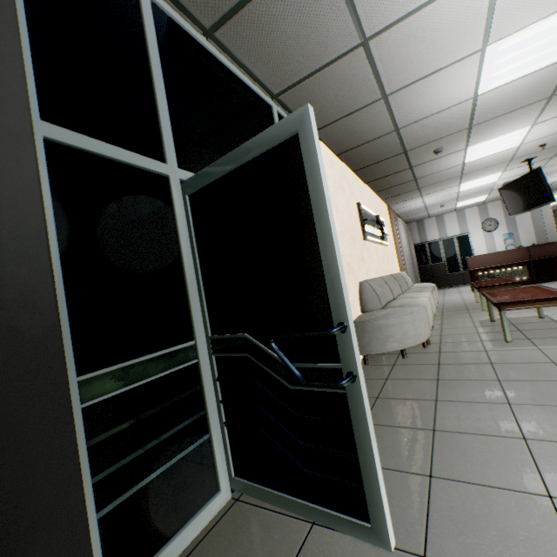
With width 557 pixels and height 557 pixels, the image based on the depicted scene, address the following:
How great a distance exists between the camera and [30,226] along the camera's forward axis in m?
1.06

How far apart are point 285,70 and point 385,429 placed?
3330mm

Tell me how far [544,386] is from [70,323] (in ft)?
11.1

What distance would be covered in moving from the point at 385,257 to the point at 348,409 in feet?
21.1

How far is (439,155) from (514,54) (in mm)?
2587

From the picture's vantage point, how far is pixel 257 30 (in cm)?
227

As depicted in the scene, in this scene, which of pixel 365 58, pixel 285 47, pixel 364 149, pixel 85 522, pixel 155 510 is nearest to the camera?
pixel 85 522

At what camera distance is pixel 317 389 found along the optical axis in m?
1.33

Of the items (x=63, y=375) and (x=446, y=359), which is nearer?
(x=63, y=375)

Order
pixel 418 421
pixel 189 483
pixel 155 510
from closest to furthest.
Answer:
pixel 155 510
pixel 189 483
pixel 418 421

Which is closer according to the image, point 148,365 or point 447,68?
point 148,365

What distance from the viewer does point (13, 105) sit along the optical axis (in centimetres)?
108

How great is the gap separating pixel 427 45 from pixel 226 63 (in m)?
1.98

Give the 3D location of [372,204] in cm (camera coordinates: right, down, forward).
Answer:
(235, -183, 695)

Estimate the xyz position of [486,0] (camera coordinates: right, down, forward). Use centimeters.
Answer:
(177, -236, 237)

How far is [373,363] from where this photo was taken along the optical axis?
3730mm

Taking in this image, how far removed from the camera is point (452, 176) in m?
7.13

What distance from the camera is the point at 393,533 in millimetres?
1263

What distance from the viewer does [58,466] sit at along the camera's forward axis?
1.00 meters

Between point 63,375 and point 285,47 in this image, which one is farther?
point 285,47

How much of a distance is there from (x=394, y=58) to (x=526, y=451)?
11.4 feet

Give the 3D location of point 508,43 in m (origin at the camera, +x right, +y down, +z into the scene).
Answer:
(2.39, -2.45, 2.90)

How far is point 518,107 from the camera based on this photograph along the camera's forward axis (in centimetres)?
425
